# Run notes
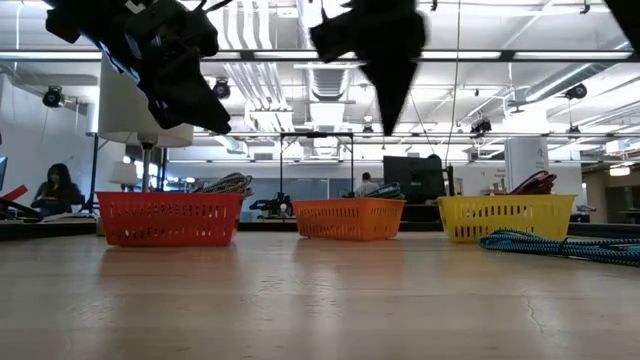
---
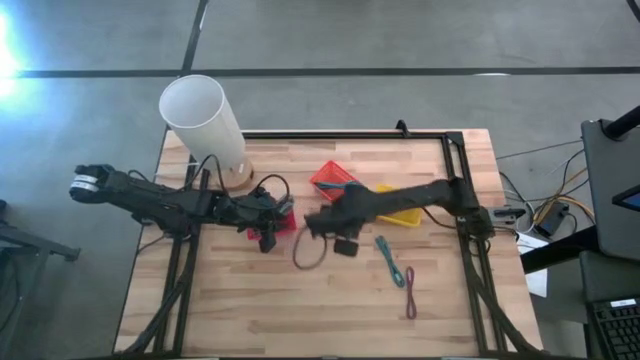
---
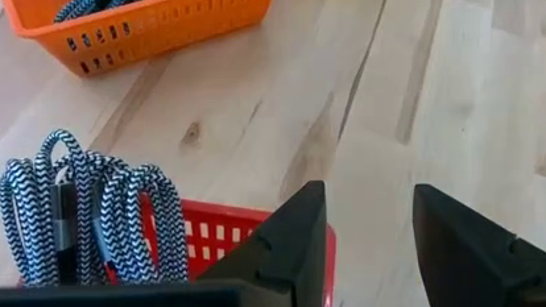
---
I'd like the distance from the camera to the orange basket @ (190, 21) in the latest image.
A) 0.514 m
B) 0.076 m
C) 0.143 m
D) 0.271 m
D)
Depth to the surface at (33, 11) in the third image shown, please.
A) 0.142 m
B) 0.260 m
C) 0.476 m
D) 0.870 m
B)
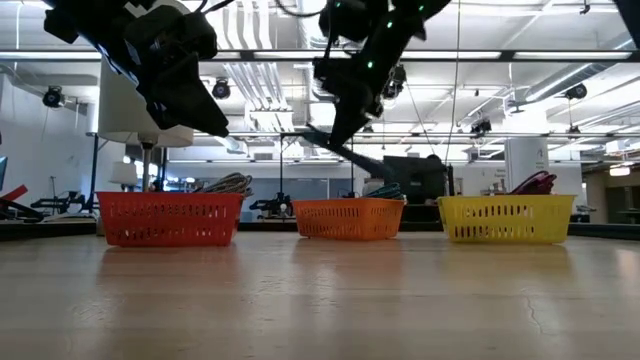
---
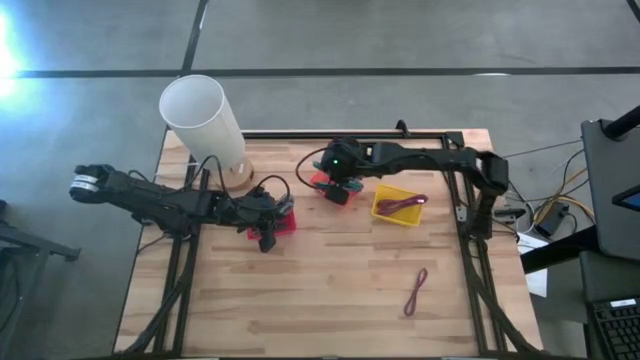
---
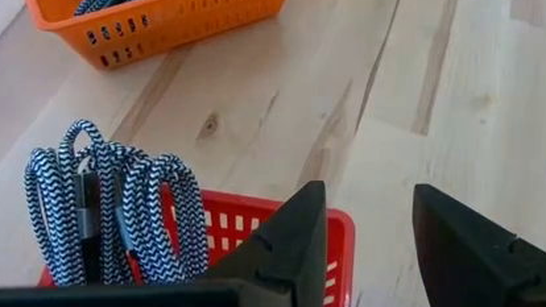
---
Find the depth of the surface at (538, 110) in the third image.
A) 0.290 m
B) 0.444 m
A)
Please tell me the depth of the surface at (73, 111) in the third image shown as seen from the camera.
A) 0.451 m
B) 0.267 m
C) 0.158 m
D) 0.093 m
B)
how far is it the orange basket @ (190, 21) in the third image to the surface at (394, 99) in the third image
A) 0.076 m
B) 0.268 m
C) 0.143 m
C)
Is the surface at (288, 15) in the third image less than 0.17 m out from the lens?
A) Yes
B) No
B)
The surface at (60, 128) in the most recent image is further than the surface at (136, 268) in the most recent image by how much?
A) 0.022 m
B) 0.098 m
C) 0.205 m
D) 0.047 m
B)
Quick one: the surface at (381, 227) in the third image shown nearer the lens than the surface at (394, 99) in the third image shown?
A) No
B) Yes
B)
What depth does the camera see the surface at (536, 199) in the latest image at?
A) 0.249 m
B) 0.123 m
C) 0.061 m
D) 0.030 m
A)
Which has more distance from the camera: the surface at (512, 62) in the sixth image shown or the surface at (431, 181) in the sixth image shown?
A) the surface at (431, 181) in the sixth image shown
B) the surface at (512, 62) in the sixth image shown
B)
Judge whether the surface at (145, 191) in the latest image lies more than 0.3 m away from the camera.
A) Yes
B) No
B)
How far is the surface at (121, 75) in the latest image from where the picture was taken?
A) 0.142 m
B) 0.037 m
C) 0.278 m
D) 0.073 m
C)
